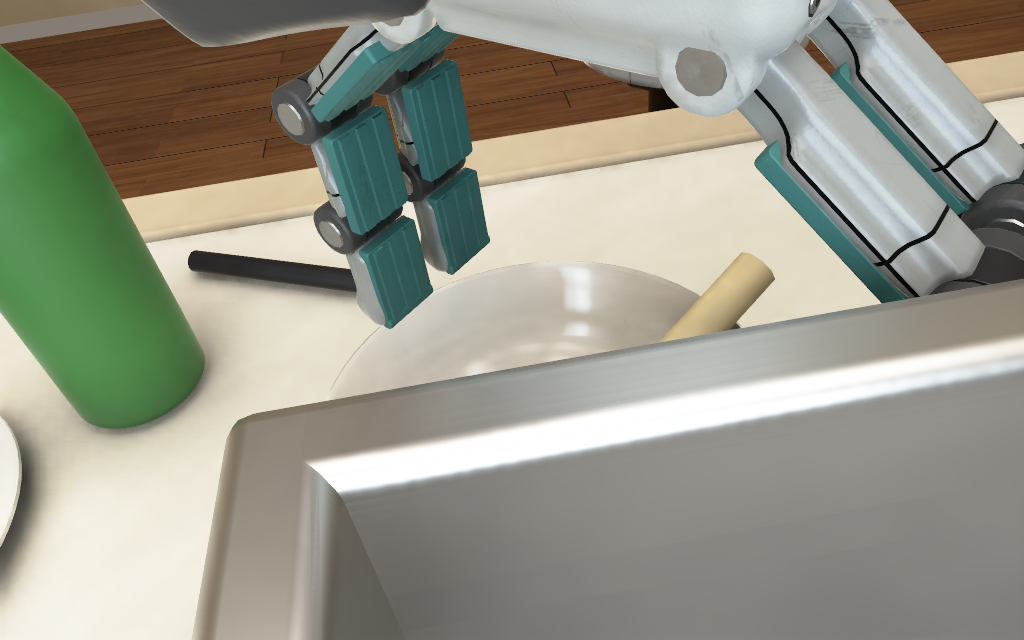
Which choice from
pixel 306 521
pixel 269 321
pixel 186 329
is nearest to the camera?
pixel 306 521

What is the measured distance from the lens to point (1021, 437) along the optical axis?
100 millimetres

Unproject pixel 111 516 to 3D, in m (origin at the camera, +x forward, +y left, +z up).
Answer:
(0.307, 0.162, -0.079)

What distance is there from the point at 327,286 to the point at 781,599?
310 millimetres

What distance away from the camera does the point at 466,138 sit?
0.217 meters

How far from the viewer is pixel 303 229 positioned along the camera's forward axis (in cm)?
44.1

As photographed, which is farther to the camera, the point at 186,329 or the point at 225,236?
the point at 225,236

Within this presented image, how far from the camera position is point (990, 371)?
0.295ft

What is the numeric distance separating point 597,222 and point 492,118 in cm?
212.7

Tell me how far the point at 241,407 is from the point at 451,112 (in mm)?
196

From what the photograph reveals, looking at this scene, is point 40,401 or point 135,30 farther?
point 135,30

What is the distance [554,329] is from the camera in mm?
325

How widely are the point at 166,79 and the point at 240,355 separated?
3007 millimetres

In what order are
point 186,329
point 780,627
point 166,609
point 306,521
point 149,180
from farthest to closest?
point 149,180 → point 186,329 → point 166,609 → point 780,627 → point 306,521

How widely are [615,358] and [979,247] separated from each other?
0.060 metres

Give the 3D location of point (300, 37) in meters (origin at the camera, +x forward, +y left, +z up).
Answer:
(3.121, 0.869, 1.161)

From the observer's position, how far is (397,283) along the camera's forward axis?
21.6 centimetres

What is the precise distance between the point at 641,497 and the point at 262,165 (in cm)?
247.9

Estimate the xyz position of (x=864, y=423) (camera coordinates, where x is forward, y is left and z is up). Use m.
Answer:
(0.092, -0.043, -0.013)

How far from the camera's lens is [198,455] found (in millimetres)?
325

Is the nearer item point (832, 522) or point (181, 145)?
point (832, 522)

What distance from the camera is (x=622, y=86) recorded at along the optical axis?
2522 mm

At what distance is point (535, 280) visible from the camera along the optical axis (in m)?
0.318
